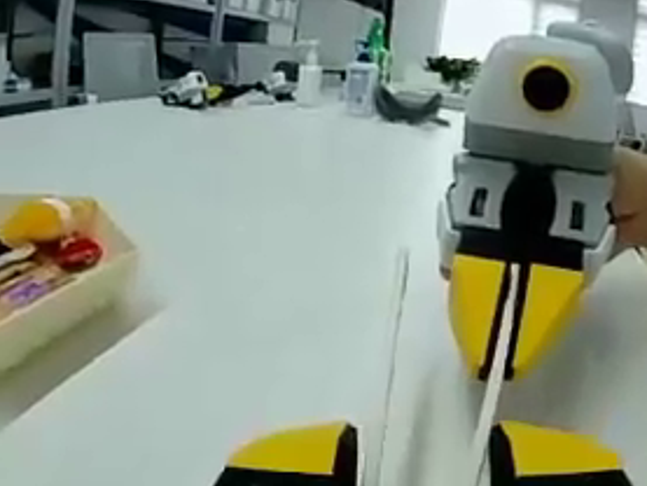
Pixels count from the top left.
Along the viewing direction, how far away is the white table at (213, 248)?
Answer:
It's about 344 millimetres away.
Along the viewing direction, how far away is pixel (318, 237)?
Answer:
It's about 383 millimetres away.
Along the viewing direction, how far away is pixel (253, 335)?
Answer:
It's about 245 millimetres away.
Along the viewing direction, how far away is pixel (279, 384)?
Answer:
It's about 208 millimetres away.
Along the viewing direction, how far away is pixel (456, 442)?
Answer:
It's about 174 millimetres away.
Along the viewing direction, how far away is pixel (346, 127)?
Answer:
It's about 1011 millimetres away.
